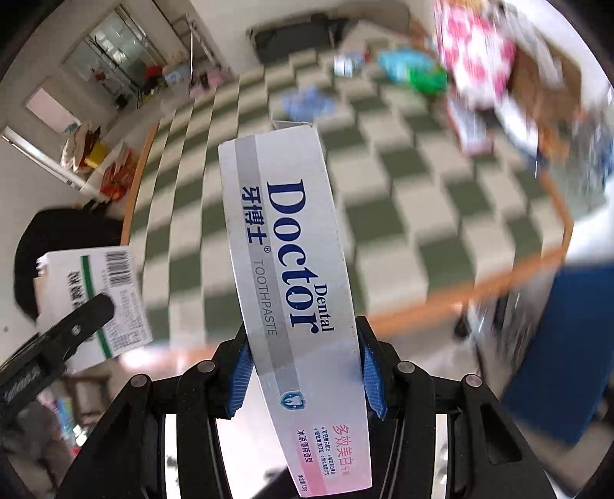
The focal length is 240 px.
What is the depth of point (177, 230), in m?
0.371
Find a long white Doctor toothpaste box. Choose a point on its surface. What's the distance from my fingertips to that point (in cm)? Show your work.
Where the fingertips would meet: pixel (306, 326), depth ≈ 12.9 cm
Long white Doctor toothpaste box: pixel (288, 262), depth ≈ 9.6 cm
Forward = object depth - fingertip depth = 9.6 - 12.9 = -3.3 cm
Right of the fingertips ≈ -0.8 cm
Down from the fingertips ≈ -3.6 cm
Distance = sqrt(forward^2 + right^2 + down^2) = sqrt((-3.3)^2 + (-0.8)^2 + (-3.6)^2) = 4.9 cm
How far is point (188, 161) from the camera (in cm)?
42.5
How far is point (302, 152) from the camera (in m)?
0.096
